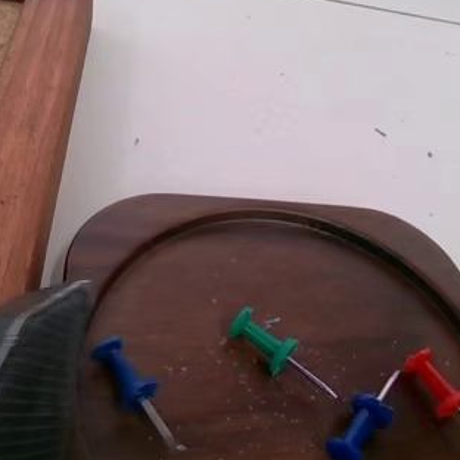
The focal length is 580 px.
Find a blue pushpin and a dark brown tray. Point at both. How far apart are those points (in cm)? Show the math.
Blue pushpin: at (136, 389), depth: about 10.4 cm
Dark brown tray: at (359, 285), depth: about 13.8 cm
Gap in the image plane: about 5.3 cm
Depth gap = 13.8 - 10.4 = 3.4 cm
Distance = sqrt(gap in the image plane^2 + depth gap^2) = sqrt(5.3^2 + 3.4^2) = 6.3 cm
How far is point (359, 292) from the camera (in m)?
0.137
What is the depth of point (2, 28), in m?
0.166
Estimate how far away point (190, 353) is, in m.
0.115
